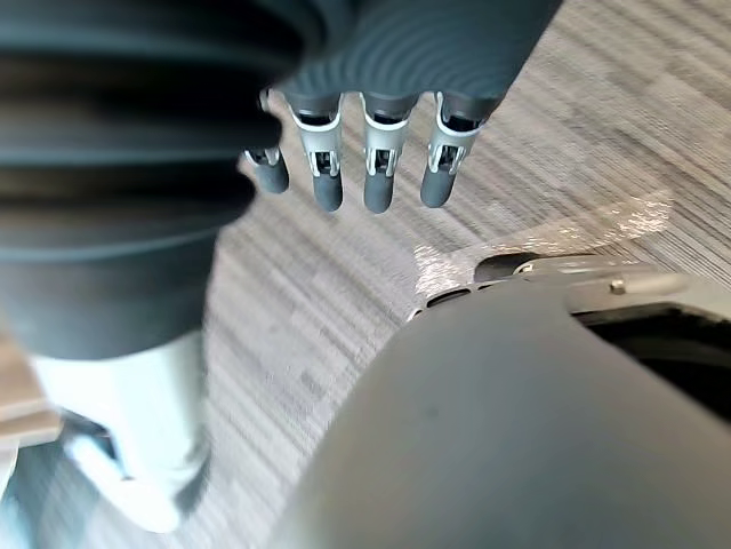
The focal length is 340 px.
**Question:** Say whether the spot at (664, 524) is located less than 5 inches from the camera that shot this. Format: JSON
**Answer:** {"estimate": true}

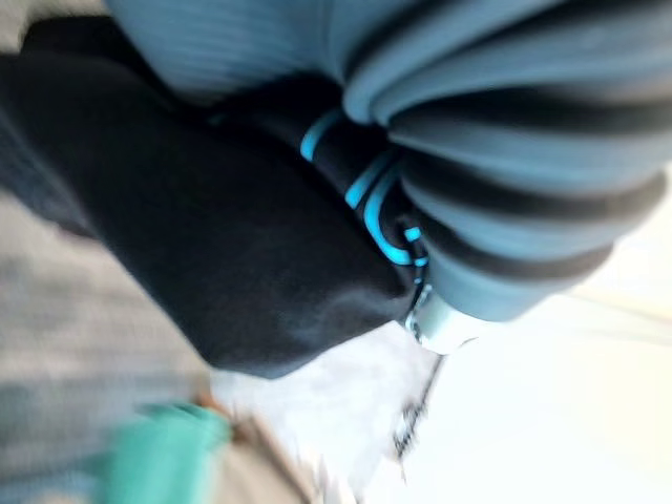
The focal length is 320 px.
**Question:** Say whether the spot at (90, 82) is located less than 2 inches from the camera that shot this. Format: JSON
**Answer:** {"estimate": false}

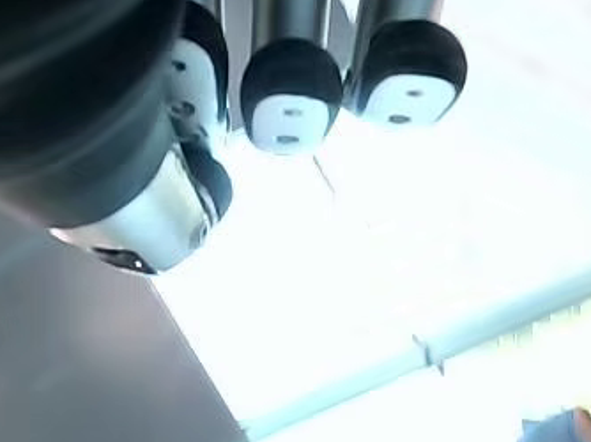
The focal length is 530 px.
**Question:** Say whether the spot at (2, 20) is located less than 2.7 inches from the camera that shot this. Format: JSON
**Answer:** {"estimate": true}

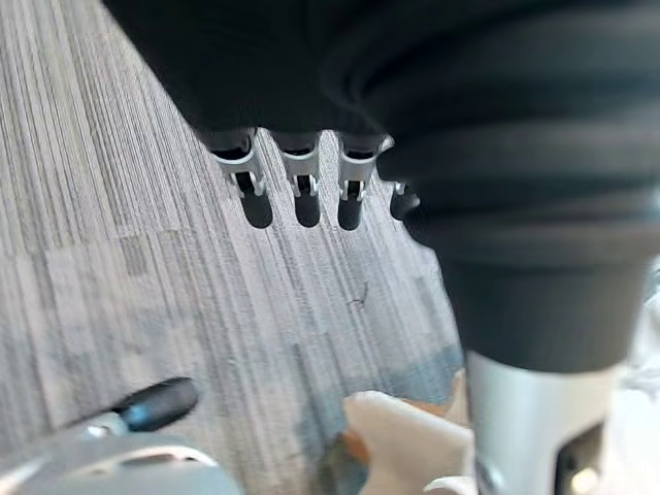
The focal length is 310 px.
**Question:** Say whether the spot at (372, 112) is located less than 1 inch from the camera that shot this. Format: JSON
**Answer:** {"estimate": false}

